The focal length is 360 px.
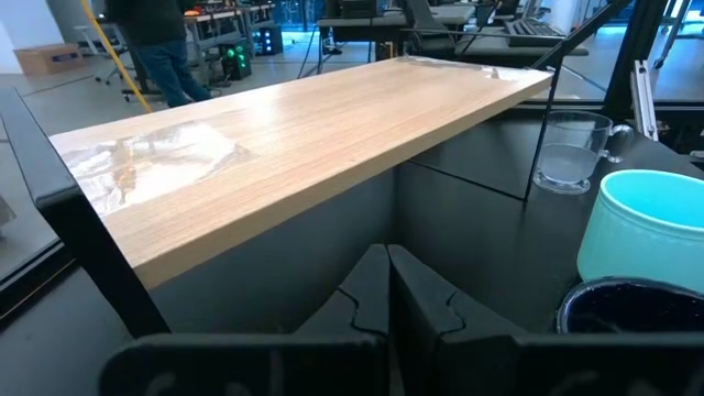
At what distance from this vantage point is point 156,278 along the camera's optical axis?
0.128 metres

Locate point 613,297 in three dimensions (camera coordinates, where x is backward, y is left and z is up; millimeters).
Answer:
(-188, -138, -51)

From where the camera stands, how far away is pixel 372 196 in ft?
1.453

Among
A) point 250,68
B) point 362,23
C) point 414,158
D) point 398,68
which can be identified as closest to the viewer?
point 398,68

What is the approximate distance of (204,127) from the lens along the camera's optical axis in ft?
0.820

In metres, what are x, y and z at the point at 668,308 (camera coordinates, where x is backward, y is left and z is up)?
(-0.179, -0.159, -0.054)

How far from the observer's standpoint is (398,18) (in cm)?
106.1

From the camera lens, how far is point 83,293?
0.316 metres

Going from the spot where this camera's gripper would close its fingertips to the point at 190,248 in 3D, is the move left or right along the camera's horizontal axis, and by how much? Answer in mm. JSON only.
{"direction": "left", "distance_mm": 73}

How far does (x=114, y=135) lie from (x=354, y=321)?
9.87 inches

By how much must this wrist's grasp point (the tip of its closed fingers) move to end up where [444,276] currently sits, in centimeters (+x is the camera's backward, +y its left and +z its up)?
(-20.6, -6.9, -4.7)

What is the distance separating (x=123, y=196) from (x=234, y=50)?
4.618m

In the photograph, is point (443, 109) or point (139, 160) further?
point (443, 109)

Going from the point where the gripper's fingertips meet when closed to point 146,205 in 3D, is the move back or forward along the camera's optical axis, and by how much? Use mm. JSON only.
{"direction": "forward", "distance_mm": 49}

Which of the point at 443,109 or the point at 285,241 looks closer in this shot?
the point at 443,109

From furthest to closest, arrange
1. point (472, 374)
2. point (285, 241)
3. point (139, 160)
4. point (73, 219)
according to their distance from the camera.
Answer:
point (285, 241), point (139, 160), point (73, 219), point (472, 374)

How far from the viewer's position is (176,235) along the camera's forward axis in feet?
0.451

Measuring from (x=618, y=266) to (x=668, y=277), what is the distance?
2.8 centimetres

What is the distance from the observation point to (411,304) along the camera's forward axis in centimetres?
7.4

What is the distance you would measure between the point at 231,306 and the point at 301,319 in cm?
6.2

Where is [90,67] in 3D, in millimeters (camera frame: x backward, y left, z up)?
(-4600, 3451, 1752)

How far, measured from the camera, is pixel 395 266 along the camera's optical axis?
8.8 cm

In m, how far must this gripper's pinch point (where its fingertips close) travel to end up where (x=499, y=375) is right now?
0.070

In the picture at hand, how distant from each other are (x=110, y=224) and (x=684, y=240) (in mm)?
305

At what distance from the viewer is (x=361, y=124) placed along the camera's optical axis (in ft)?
0.807

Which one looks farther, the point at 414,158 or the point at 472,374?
the point at 414,158

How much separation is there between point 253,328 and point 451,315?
244 millimetres
